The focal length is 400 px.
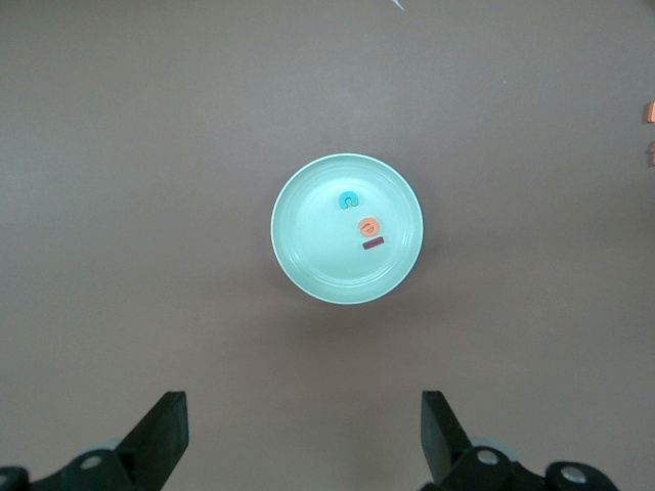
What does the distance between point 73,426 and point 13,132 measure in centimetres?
44.6

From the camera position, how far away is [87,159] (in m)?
0.54

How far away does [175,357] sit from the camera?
0.59 m

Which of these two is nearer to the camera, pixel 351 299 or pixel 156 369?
pixel 351 299

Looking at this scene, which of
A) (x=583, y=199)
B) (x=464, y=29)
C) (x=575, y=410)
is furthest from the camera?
(x=575, y=410)

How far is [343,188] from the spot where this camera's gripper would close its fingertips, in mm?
389

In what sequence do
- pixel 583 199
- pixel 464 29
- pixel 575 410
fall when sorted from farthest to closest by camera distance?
1. pixel 575 410
2. pixel 583 199
3. pixel 464 29

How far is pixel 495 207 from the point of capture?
526mm

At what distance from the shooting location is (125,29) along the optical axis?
506 millimetres

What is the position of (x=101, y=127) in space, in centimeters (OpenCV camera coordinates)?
(-30.9, -16.6, 53.1)

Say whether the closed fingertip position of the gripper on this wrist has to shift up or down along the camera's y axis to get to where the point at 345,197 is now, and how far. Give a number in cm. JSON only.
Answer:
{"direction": "up", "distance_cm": 13.1}

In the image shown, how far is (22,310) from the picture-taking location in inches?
23.04

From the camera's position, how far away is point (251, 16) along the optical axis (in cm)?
49.6

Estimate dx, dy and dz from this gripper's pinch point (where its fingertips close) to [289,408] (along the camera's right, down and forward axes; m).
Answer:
(-0.052, 0.177, 0.430)

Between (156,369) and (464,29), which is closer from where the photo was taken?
(464,29)

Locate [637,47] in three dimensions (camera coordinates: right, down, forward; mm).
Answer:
(375, -248, 483)

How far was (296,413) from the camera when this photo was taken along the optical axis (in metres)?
0.60

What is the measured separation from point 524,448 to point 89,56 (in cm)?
82.2

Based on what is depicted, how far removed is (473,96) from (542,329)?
33.3 cm

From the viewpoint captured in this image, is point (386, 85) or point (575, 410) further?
point (575, 410)

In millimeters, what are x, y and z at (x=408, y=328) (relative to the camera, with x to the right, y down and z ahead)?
(111, 112, 563)

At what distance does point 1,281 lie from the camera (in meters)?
0.58

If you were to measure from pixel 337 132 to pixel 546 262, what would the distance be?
1.089ft

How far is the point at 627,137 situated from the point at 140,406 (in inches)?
30.78

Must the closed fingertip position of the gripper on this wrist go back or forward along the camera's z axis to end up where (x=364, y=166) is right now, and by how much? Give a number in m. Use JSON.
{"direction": "forward", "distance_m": 0.344}

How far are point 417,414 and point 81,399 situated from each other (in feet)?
1.69

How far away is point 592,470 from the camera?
0.10 meters
